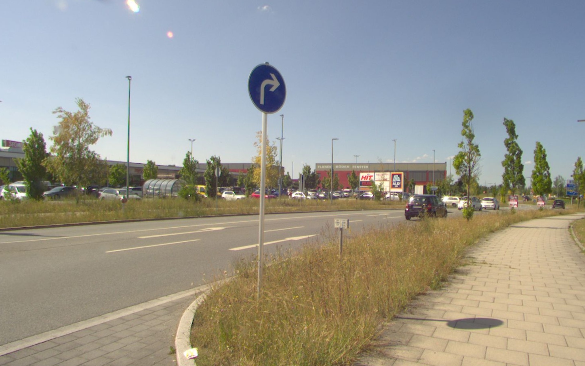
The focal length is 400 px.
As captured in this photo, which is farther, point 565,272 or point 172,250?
point 172,250

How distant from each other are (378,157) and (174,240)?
46731mm

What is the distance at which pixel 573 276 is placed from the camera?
23.4ft

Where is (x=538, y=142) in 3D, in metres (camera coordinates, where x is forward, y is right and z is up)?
(37.69, 23.76, 3.79)

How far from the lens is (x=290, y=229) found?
15.5 m

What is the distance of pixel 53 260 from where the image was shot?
8086 mm

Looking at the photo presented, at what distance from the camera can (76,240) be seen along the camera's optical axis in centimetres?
1094

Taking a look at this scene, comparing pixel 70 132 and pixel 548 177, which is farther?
pixel 548 177

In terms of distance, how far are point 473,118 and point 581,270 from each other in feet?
43.1

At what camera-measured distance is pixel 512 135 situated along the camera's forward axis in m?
29.5

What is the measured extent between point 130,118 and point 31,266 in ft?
94.3

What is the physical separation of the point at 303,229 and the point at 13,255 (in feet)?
32.3

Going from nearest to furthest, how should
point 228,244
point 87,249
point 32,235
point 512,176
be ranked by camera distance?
point 87,249
point 228,244
point 32,235
point 512,176

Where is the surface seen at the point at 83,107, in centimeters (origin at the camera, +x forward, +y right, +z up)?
(2444, -1265, 440)

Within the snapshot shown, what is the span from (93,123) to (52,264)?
62.6 feet

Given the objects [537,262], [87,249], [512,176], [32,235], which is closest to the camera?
[537,262]

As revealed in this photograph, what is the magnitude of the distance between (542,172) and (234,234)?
35.2 metres

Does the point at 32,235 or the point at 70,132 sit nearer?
the point at 32,235

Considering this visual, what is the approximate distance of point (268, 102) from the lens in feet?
16.4

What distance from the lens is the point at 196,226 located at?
15.9 metres

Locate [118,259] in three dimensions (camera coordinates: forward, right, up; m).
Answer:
(8.54, -3.71, -1.55)

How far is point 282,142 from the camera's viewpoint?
162ft

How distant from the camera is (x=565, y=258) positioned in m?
9.24
